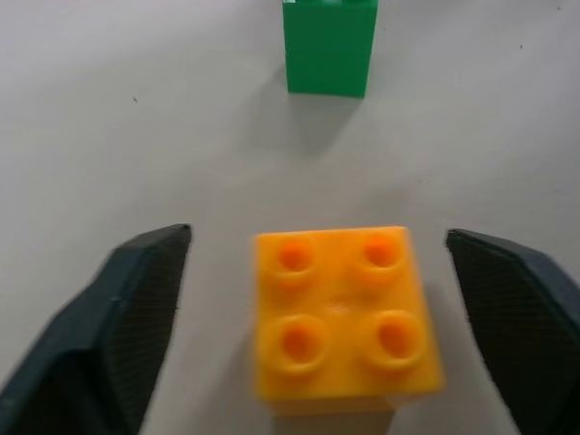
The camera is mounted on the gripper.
### please estimate depth for the orange cube near x=340, y=317
8.1cm

### Determine whether the point at x=244, y=337 is positioned farther from the camera than the point at x=322, y=191.
No

### How far is the point at x=325, y=116 located from the orange cube near x=340, y=317?
9.4cm

